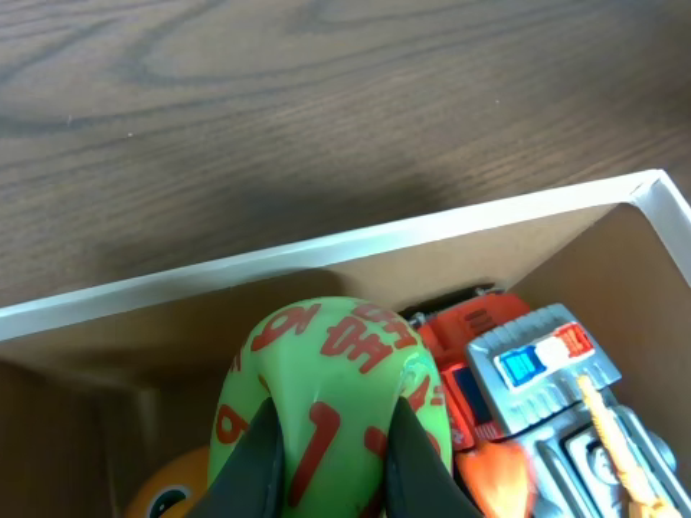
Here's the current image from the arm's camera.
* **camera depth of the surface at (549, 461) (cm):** 13
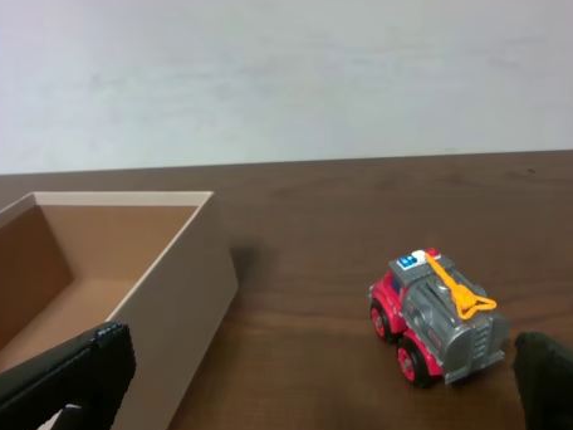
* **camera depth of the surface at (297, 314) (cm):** 35
